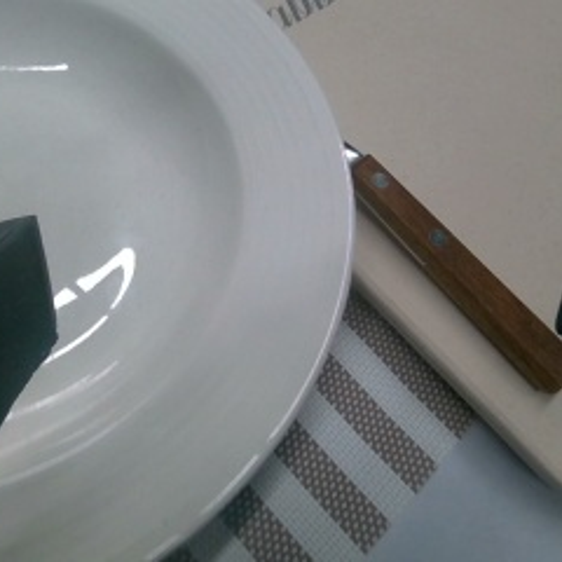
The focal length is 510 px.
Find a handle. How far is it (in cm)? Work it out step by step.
Location: (528, 343)
Opposite edges: (443, 289), (475, 257)
Span in the image = sqrt((475 - 443)**2 + (289 - 257)**2) = 45 px
True span ~ 1.5 cm
Depth = focal length * true span / span in the image = 510 * 1.5 / 45 = 17.0 cm
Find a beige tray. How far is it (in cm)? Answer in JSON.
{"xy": [549, 111], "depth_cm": 21.2}
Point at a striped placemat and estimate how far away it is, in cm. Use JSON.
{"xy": [375, 432], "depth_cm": 15.5}
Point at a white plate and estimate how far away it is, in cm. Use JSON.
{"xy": [122, 118], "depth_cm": 17.2}
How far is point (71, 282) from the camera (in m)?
0.150
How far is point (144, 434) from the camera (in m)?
0.119
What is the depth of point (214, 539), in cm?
13.6
